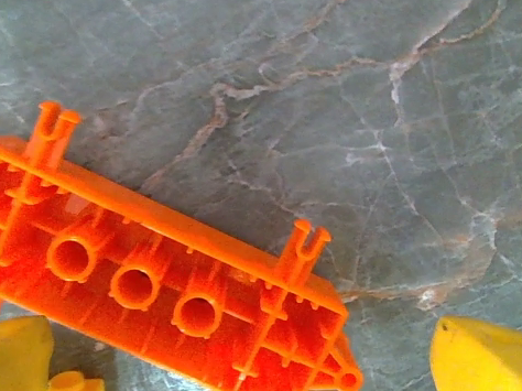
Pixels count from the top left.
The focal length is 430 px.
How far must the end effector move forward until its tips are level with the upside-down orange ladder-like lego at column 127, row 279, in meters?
0.012 metres ahead.
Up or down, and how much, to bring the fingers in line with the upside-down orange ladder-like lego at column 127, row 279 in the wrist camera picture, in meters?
It's 0.006 metres up.
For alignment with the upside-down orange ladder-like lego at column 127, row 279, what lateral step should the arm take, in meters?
It comes to 0.027 metres to the left.
